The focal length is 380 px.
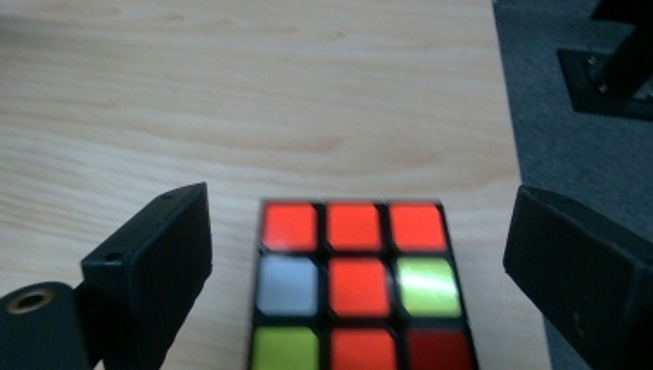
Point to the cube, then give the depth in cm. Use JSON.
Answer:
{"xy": [355, 296], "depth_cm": 8.6}

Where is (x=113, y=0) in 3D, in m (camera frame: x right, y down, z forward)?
(-0.162, -0.140, 0.282)

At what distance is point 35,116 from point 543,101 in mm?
1317

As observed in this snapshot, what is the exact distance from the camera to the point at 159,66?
237mm

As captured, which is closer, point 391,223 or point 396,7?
point 391,223

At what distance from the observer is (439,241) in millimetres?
100

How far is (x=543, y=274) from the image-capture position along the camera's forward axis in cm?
7.9

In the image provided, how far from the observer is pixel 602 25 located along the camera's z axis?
56.51 inches

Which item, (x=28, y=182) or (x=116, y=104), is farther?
(x=116, y=104)

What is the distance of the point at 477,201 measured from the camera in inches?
7.21

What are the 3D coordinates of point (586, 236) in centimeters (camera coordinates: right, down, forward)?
(4.7, 0.9, 6.8)

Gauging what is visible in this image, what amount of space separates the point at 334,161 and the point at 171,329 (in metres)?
0.13

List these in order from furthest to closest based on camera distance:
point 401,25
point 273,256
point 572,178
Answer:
point 572,178, point 401,25, point 273,256

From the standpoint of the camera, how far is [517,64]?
1.29m

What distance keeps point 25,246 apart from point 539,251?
0.652 feet

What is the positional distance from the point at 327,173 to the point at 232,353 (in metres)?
0.09

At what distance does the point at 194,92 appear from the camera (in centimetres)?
22.3

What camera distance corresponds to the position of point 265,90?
8.87 inches
